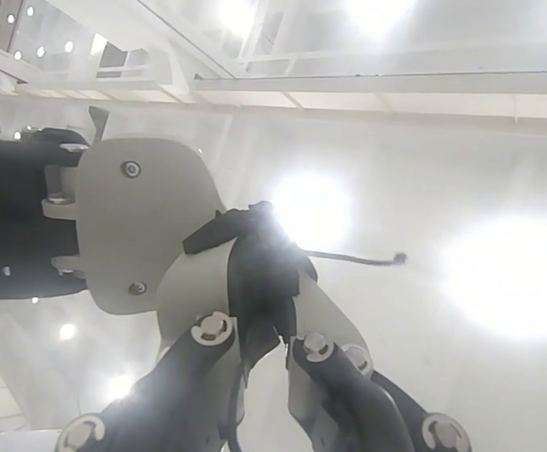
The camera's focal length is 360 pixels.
<question>Using depth, how far is the spot at (413, 321) from the spot at (232, 81)?</question>
<answer>approx 4.48 m</answer>
<question>What's the range from the camera to the spot at (487, 397)?</question>
<answer>Approximately 4.27 m.</answer>
<question>Please tell me the depth of the spot at (93, 256) as seen from the camera.</question>
<answer>About 0.11 m from the camera.</answer>
<question>distance the spot at (93, 256) and the spot at (343, 85)</question>
<answer>The distance is about 4.92 m.</answer>
<question>Give me the depth of the spot at (523, 26).</question>
<answer>3.80 m.</answer>
<question>Give me the depth of the spot at (413, 321).</question>
<answer>4.57 m from the camera.</answer>
<question>Tell me the distance from the viewpoint to the spot at (326, 135).</question>
<answer>Around 5.14 m.</answer>
<question>Tell me how far into the scene the spot at (343, 85) sits, measured from the camera.</question>
<answer>4.62 m or so.</answer>
